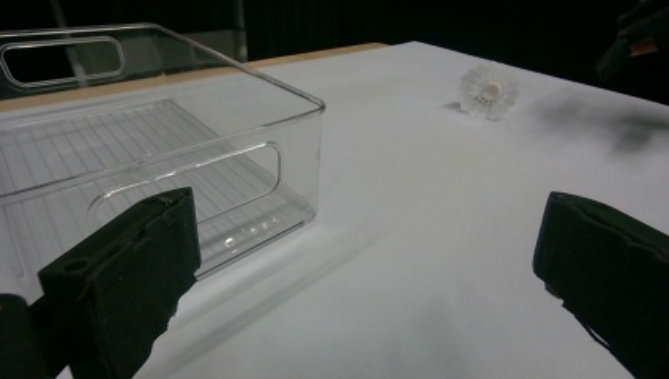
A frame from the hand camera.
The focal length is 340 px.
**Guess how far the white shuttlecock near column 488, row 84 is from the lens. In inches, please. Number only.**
15.5

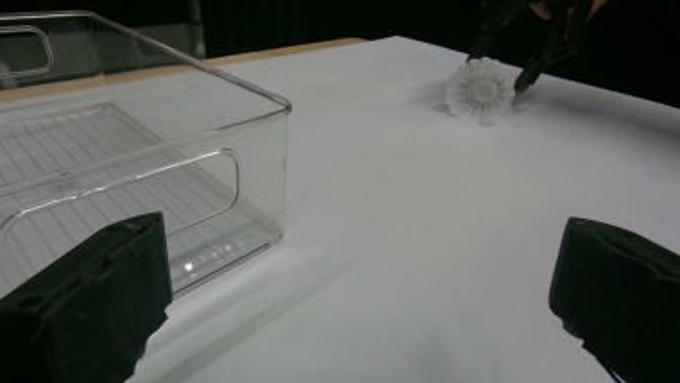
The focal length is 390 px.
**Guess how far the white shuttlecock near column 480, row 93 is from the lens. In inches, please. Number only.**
15.6

